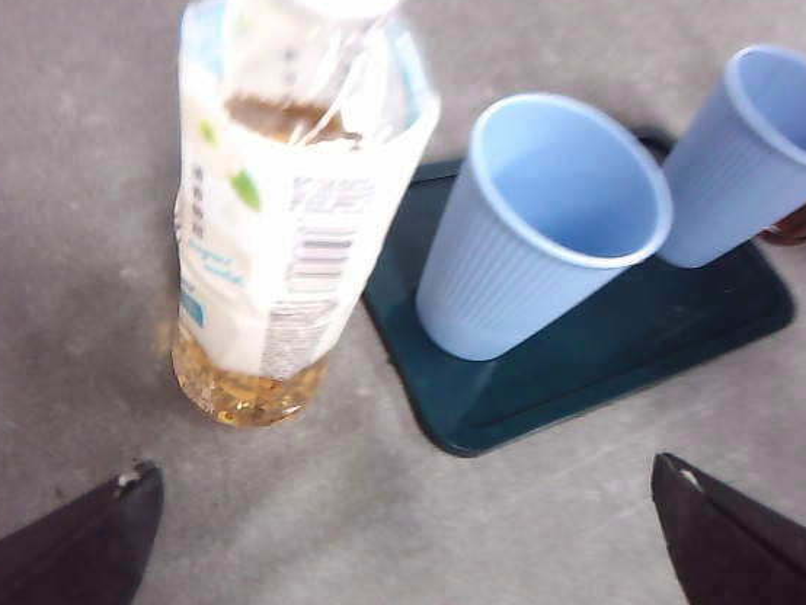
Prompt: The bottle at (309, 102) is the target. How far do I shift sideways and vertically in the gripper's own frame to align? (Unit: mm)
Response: left 23 millimeters and up 64 millimeters

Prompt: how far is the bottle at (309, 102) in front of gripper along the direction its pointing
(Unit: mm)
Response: about 49 millimeters

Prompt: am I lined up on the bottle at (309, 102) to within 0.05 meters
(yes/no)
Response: no

